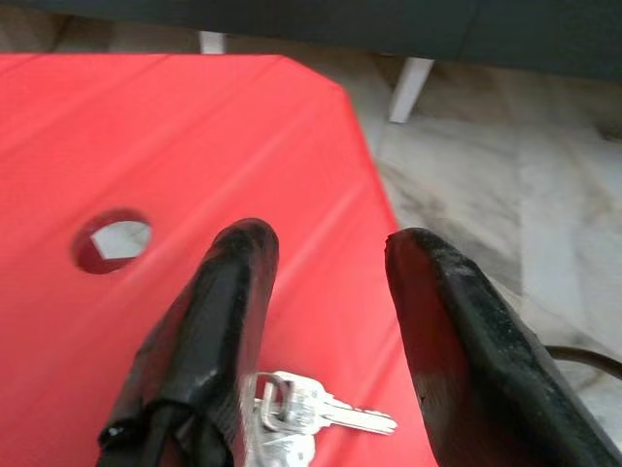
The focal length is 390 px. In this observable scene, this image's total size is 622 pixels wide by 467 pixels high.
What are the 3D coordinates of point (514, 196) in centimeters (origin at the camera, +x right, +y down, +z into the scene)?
(45.9, -6.2, 86.6)

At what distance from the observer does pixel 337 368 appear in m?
0.149

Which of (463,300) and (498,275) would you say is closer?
(463,300)

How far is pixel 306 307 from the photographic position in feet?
0.533

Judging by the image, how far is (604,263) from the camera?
0.808 m

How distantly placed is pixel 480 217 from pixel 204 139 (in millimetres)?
740

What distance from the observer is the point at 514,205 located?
0.851 meters

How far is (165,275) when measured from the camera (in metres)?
0.162

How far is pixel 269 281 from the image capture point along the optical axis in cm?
9.4

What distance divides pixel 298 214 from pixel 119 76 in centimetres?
13.9

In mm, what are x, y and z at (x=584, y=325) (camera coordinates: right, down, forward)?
(511, 187, 717)

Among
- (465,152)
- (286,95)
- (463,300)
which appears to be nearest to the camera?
(463,300)

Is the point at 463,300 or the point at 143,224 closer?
the point at 463,300

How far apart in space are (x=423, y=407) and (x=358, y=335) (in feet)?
0.274

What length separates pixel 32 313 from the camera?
0.484ft

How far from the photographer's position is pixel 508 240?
2.621ft
